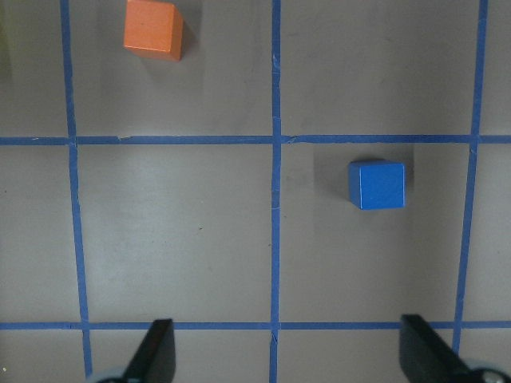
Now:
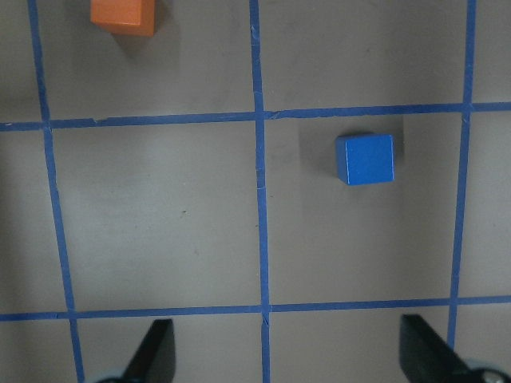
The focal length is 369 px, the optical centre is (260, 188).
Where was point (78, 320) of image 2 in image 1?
[91, 331]
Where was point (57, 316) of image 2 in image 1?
[71, 326]
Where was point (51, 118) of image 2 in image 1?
[77, 134]
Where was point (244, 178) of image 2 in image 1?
[260, 198]
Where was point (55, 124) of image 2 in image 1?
[80, 141]
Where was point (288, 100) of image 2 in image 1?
[305, 126]
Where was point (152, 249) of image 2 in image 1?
[167, 264]
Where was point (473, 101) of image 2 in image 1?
[480, 133]
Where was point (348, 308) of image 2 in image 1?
[355, 328]
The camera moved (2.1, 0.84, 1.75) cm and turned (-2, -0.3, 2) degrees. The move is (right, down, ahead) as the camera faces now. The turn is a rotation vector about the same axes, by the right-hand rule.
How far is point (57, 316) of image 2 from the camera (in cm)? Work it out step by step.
Same point in image 1: (71, 326)
Lens distortion: small
Corrected for the turn = (71, 326) rotated by (2, 0.3, -2) degrees = (80, 318)
Disparity in x = 80 − 57 = 23 px
Pixels from centre = 80 − 260 = -180 px
Depth = (focal length × move right − pixels from centre × move ahead) / disparity = (369 × 2.1 − (-180) × 1.75) / 23 = (774.9 − (-315)) / 23 = 1089.9 / 23 = 47.4 cm
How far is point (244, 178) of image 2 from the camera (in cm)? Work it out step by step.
Same point in image 1: (260, 198)
Lens distortion: small
Corrected for the turn = (260, 198) rotated by (2, 0.3, -2) degrees = (262, 185)
Disparity in x = 262 − 244 = 18 px
Pixels from centre = 262 − 260 = 2 px
Depth = (focal length × move right − pixels from centre × move ahead) / disparity = (369 × 2.1 − 2 × 1.75) / 18 = (774.9 − 3.5) / 18 = 771.4 / 18 = 42.9 cm
